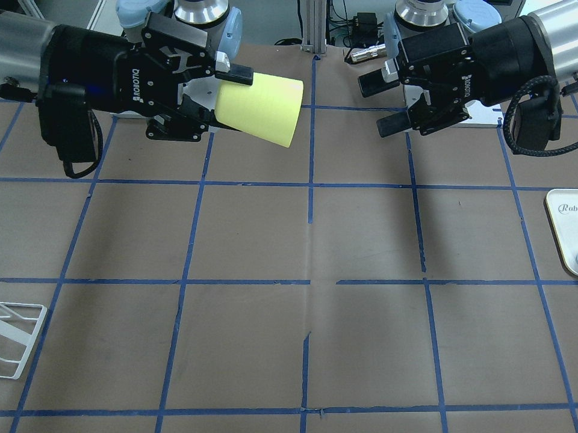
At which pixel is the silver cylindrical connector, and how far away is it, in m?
(359, 56), 1.166 m
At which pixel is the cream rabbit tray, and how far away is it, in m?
(575, 215), 0.954 m
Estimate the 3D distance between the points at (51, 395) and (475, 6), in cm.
114.0
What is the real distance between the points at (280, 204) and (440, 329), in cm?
43.2
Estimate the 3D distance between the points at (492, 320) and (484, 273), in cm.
10.0
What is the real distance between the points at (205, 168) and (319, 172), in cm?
26.6
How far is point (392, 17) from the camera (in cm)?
92.6
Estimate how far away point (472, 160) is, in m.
1.032
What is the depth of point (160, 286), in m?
0.833
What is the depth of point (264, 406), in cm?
73.5
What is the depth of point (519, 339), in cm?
81.2
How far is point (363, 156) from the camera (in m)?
1.028
